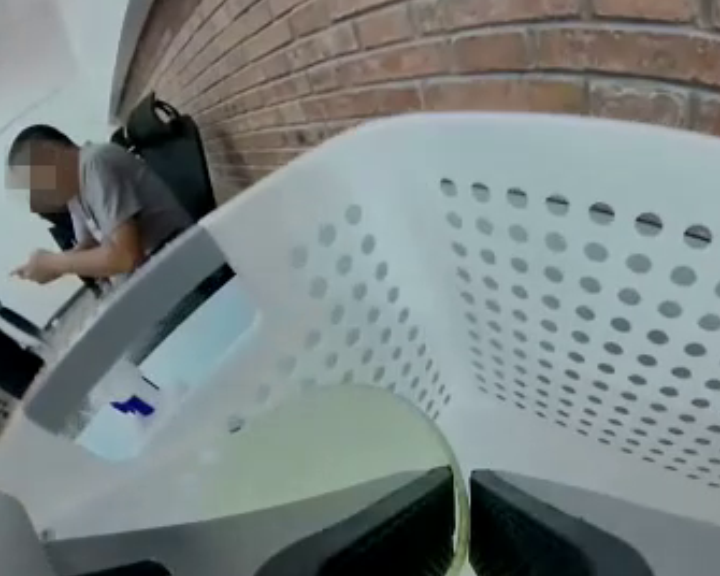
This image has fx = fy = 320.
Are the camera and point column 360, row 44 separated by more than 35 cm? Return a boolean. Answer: true
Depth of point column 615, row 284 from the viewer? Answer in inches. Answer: 3.7
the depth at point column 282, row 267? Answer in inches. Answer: 5.3
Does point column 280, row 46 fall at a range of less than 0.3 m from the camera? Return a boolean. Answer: false
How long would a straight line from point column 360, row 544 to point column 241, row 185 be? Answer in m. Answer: 1.567
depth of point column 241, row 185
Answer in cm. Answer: 145.0
